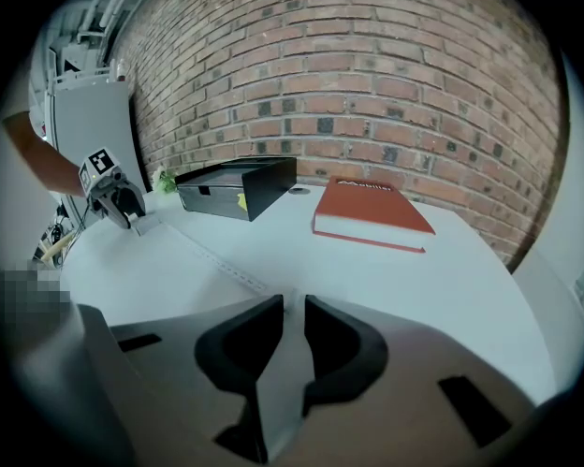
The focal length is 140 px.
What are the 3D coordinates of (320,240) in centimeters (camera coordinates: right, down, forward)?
(4.0, 1.1, 19.4)

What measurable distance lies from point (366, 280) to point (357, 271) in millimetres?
14

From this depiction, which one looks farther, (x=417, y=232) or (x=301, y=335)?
(x=417, y=232)

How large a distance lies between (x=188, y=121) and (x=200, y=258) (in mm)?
645

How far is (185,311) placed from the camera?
10.9 centimetres

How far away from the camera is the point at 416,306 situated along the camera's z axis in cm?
10.4

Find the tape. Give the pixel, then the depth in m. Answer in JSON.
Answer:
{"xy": [204, 255], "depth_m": 0.172}

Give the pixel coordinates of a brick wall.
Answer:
(367,85)

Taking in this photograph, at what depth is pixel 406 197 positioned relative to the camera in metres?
0.33

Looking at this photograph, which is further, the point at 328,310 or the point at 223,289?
the point at 223,289

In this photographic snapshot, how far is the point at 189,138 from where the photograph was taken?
0.46 meters

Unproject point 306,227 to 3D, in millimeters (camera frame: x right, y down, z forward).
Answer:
(23, -9, 221)

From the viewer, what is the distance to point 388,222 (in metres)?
0.17

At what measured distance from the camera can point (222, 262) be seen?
16.2 cm

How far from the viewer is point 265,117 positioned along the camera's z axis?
0.34 meters

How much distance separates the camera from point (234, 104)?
0.34 metres

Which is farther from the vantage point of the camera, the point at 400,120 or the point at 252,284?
the point at 400,120

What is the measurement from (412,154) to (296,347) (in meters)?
0.46

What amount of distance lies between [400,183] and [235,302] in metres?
0.45
